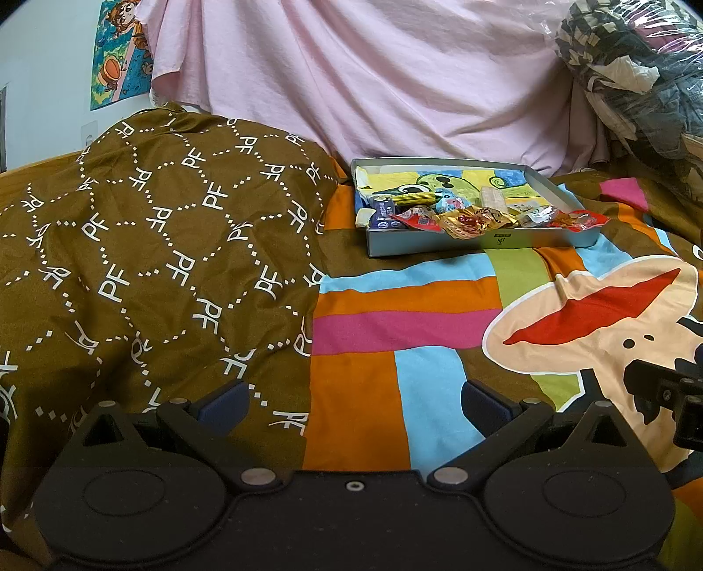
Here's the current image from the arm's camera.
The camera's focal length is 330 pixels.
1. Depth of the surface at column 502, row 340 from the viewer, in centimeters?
About 31.1cm.
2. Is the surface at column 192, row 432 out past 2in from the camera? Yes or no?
Yes
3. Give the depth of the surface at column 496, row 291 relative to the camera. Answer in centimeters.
34.0cm from the camera.
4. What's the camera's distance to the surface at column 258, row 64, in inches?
Roughly 18.1in.
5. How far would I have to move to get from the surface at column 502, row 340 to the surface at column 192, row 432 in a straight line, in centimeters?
I get 30.6cm.
